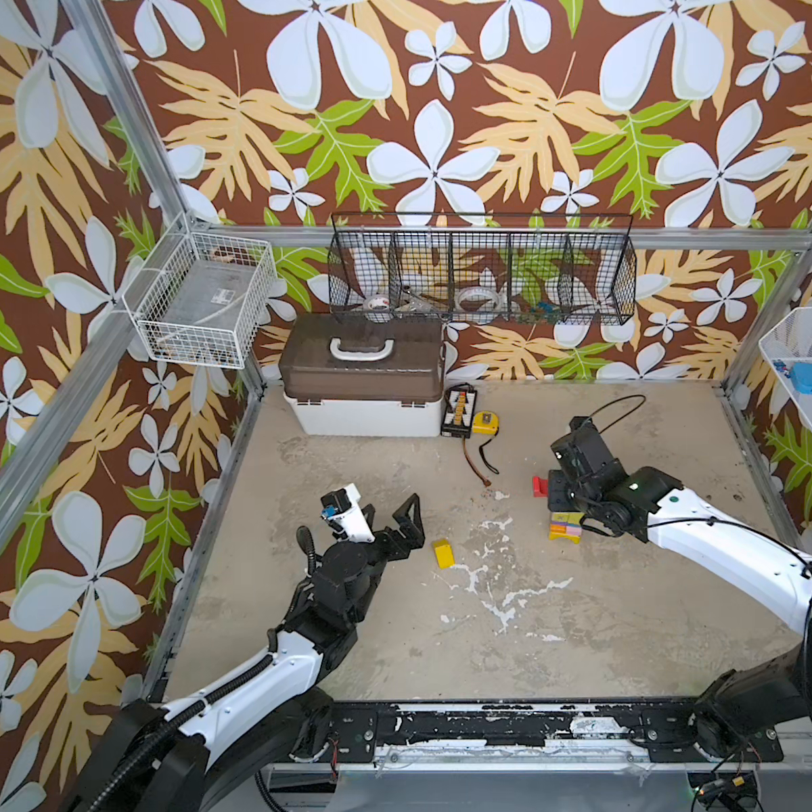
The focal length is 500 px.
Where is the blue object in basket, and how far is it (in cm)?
(808, 377), 87.1 cm
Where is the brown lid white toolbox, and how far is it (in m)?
(352, 376), 0.973 m
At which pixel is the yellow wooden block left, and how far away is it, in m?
(444, 550), 0.932 m
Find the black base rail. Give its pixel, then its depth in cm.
(473, 732), 76.4 cm
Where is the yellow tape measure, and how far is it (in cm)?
(485, 421), 112.9 cm
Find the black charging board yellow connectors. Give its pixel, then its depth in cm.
(459, 408), 116.3 cm
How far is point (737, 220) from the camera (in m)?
0.944
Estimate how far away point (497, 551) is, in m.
0.951
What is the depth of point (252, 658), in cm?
55.1
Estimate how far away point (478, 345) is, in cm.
118.8
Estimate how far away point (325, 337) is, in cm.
101.0
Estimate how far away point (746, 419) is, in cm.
121.8
